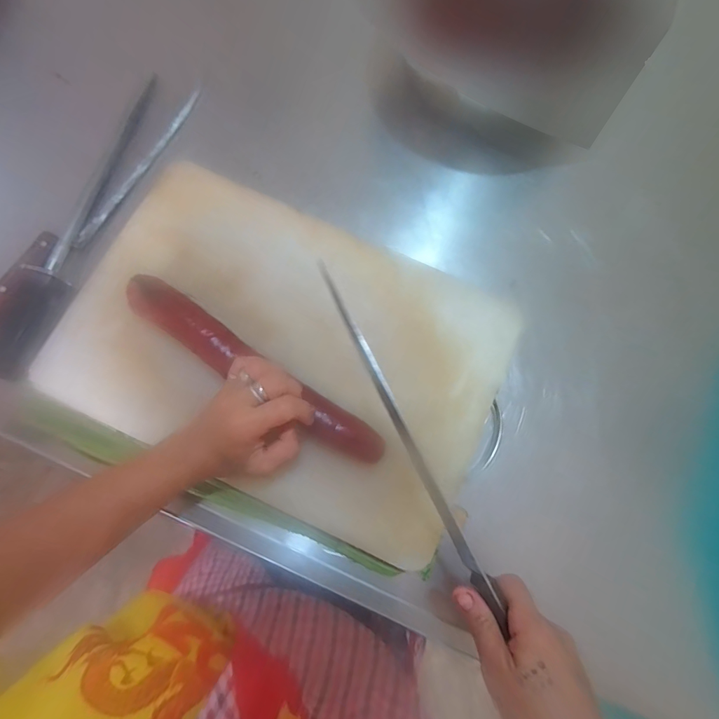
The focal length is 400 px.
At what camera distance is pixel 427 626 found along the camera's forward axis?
0.393 meters

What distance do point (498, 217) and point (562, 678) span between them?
0.462m

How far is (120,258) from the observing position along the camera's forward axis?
0.437 metres

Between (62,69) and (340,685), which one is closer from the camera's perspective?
(340,685)

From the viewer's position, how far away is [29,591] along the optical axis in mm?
286

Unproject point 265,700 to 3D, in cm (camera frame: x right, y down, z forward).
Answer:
(-4.8, 17.2, 20.2)

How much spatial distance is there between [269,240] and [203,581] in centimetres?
37.5

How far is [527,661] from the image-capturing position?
0.874ft

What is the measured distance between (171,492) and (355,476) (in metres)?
0.166

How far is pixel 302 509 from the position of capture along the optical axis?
1.280ft

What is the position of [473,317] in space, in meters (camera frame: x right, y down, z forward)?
(0.125, -0.047, 0.439)

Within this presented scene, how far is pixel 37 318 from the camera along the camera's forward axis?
434 millimetres

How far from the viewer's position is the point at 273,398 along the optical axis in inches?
13.01

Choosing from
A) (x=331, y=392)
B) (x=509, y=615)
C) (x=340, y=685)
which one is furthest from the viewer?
(x=331, y=392)

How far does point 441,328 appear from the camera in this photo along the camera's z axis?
432 millimetres

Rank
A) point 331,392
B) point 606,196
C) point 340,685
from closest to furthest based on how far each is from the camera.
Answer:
point 340,685, point 331,392, point 606,196

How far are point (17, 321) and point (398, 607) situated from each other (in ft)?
1.657

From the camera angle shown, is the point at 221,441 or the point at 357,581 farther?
the point at 357,581

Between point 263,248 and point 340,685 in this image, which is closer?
point 340,685

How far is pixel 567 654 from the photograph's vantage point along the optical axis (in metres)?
0.272

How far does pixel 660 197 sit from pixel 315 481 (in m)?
0.545

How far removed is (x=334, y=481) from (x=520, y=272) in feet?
1.095

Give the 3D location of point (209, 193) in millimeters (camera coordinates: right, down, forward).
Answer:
(-170, -188, 451)
